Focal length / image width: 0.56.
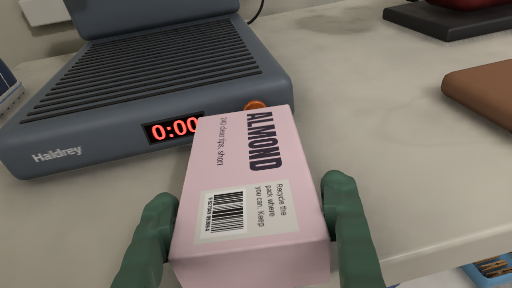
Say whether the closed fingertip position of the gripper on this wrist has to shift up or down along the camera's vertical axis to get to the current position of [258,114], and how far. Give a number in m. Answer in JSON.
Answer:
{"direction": "up", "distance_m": 0.055}

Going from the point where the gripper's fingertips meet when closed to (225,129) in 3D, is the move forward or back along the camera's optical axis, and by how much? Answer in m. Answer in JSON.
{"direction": "forward", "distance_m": 0.031}

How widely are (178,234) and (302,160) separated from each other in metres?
0.075

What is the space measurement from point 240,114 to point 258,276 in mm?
116

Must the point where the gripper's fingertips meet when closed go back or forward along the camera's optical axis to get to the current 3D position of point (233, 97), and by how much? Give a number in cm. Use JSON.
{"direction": "forward", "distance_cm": 8.2}

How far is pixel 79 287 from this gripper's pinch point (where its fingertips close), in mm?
111

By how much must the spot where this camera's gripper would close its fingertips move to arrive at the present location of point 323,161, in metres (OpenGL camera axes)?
(0.056, 0.020, -0.062)

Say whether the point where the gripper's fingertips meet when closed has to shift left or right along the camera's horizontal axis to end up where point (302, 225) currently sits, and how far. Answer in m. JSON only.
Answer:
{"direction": "right", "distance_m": 0.023}

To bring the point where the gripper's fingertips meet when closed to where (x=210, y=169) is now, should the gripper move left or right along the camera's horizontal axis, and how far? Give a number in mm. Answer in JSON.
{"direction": "left", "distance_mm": 23}

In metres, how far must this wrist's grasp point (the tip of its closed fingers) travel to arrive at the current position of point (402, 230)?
0.090

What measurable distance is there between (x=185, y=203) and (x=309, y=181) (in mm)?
64

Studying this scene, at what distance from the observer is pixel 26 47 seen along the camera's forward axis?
0.646 metres

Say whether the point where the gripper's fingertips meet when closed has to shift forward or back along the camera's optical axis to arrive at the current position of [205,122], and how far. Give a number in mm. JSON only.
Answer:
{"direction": "forward", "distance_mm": 43}

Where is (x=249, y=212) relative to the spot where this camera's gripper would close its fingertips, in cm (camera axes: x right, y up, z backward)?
(0.0, 0.1, 3.2)

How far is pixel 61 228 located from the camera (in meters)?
0.212

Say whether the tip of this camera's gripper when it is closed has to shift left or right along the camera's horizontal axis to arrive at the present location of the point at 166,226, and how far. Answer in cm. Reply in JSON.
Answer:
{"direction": "left", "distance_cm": 3.8}

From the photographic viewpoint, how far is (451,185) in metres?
0.195

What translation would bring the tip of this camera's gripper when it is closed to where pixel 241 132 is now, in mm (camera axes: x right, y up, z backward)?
(-7, 41, -25)

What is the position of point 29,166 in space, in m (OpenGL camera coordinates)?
(-0.191, -0.019, -0.249)

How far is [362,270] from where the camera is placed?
0.088 meters
